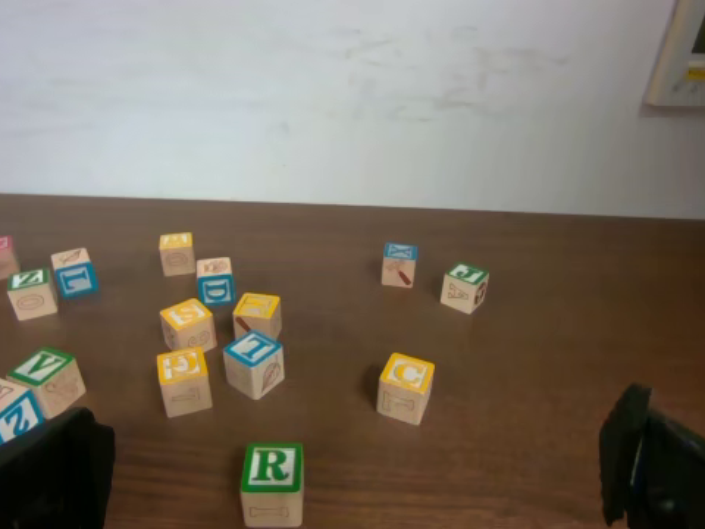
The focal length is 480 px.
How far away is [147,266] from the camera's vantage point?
18.65 inches

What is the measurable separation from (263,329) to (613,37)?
1.610ft

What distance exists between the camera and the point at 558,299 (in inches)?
17.91

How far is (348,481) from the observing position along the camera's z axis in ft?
0.904

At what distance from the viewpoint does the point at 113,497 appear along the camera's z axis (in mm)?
258

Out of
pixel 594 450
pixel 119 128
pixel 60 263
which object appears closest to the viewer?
pixel 594 450

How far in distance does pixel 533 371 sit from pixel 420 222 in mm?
267

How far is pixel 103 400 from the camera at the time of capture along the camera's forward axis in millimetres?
318

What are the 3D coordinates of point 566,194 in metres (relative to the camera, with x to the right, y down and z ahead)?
(0.273, -0.089, 0.619)

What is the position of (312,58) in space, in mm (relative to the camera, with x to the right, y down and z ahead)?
(-46, -235, 539)

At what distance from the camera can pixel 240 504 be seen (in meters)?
0.259

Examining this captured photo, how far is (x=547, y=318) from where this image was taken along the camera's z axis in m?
0.427

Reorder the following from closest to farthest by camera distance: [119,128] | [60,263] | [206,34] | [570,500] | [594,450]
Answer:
[570,500] < [594,450] < [60,263] < [206,34] < [119,128]

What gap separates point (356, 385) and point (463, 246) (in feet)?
0.837

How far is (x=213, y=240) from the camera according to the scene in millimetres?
531

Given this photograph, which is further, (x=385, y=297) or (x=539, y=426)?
(x=385, y=297)

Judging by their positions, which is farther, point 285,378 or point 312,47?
point 312,47

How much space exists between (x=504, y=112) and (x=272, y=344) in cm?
40.9

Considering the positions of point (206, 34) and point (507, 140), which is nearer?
point (206, 34)

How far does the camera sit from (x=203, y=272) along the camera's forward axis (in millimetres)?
411

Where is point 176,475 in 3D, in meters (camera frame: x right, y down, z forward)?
(-0.102, 0.123, 0.272)

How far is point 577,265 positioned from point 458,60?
0.855 feet

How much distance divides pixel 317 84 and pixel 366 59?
0.203 feet
